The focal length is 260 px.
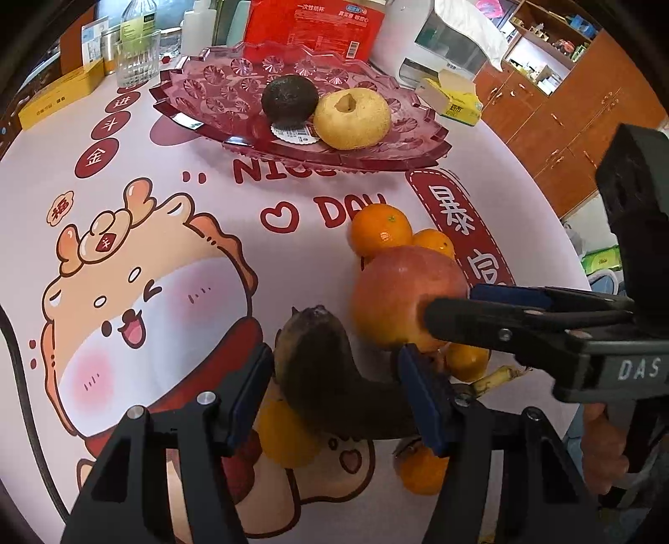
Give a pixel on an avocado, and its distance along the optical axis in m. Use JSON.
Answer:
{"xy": [289, 99], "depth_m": 0.191}

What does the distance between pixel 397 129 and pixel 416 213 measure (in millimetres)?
95

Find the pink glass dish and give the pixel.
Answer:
(217,92)

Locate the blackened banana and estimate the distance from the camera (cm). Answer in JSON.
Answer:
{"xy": [330, 376], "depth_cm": 8.2}

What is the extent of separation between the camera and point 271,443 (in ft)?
0.326

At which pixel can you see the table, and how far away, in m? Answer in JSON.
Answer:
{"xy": [208, 196], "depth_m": 0.172}

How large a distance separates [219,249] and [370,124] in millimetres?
160

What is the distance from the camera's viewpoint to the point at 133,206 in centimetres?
14.8

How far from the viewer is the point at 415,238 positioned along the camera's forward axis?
0.184 meters

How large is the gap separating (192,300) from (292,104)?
190 millimetres

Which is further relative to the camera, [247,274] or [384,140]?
[384,140]

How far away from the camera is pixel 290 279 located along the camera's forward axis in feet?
0.545

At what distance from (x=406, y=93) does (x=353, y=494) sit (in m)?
0.382

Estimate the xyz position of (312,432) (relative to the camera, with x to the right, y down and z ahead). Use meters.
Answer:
(-0.009, 0.069, 0.105)

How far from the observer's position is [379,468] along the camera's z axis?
13.0cm

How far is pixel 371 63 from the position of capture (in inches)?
17.54

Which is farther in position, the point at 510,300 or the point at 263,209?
the point at 263,209

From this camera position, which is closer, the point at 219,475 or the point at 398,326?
the point at 219,475

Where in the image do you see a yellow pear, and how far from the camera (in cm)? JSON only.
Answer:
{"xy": [352, 121], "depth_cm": 18.7}

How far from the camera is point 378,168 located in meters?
0.137

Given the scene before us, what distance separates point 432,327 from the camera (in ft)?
0.358

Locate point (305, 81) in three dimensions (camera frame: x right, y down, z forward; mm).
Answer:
(-27, -198, 194)
